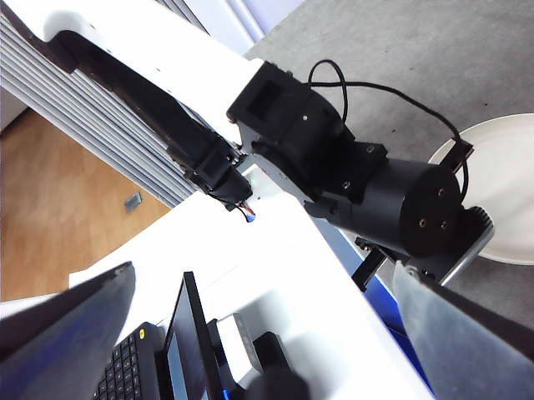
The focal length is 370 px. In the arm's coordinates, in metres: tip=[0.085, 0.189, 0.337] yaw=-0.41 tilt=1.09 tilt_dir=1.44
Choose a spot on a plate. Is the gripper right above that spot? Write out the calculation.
Plate: pixel (509, 192)
Spot straight below the gripper: below the picture
Offset right in the picture ~ 0.137 m
Offset up in the picture ~ 0.208 m
Picture right, in the arm's axes = (cos(yaw), sin(yaw)) = (cos(-0.41), sin(-0.41)) = (0.917, -0.399)
Picture up, in the arm's axes = (-sin(yaw), cos(yaw)) = (0.399, 0.917)
Move = offset right * picture right + offset up * picture up = 0.137 * (0.917, -0.399) + 0.208 * (0.399, 0.917) = (0.209, 0.136) m
Target = tip + move = (0.085, 0.189) + (0.209, 0.136) = (0.294, 0.325) m
Length of the move = sqrt(0.209**2 + 0.136**2) = 0.249 m
Lined up (within 0.02 m)? 0.249 >= 0.02, so no
